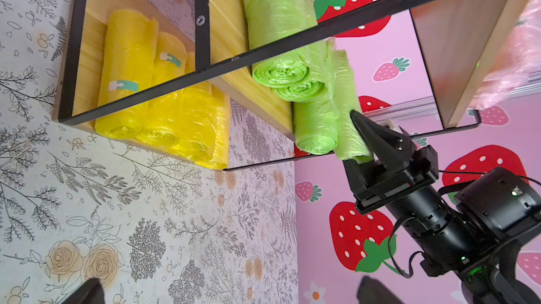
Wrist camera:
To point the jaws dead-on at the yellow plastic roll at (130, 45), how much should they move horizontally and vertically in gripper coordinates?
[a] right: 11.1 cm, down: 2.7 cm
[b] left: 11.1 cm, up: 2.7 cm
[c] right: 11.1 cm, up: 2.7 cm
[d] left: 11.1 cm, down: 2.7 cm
[b]
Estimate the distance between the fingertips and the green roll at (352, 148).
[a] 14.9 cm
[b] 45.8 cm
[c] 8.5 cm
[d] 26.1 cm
[d]
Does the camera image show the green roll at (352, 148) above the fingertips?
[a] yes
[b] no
[a]
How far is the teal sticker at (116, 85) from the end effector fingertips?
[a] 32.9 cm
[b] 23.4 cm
[b]
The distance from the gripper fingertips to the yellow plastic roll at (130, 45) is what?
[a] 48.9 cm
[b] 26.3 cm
[b]
